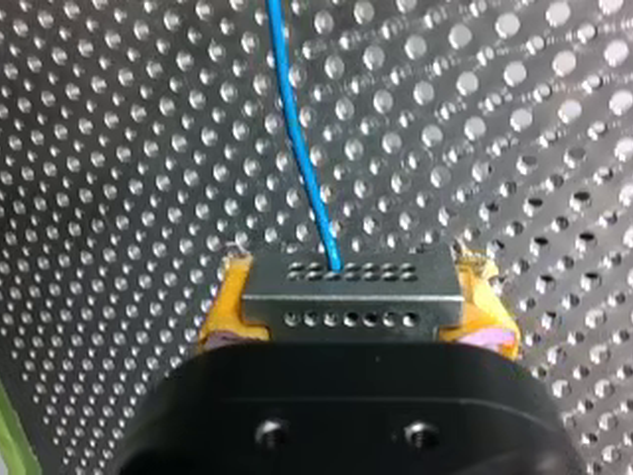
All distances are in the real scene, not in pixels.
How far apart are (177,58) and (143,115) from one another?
0.04 metres

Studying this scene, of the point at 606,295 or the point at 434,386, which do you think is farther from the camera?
the point at 606,295

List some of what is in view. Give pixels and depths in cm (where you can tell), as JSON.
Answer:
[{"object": "grey connector", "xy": [349, 284], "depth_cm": 11.3}, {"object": "blue cable", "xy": [299, 149]}]

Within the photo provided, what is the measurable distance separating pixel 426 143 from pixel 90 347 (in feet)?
0.93

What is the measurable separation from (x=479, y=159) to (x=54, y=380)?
0.36m

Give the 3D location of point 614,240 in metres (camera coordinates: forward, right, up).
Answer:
(0.256, 0.131, -0.001)

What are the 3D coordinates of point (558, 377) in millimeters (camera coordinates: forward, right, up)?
(290, 121, -70)

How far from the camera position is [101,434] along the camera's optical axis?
0.46 meters

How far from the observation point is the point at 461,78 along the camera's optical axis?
25.8cm

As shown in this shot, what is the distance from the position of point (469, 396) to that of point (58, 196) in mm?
359

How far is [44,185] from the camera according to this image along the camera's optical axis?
15.22 inches

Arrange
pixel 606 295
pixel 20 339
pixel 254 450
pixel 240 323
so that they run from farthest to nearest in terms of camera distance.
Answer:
1. pixel 20 339
2. pixel 606 295
3. pixel 240 323
4. pixel 254 450

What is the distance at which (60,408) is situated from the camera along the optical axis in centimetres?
46.5

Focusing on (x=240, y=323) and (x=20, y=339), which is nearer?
(x=240, y=323)

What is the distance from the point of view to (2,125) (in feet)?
1.25

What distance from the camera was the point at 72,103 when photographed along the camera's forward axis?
35.1cm

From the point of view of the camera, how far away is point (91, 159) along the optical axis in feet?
1.19

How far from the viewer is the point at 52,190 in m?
0.38
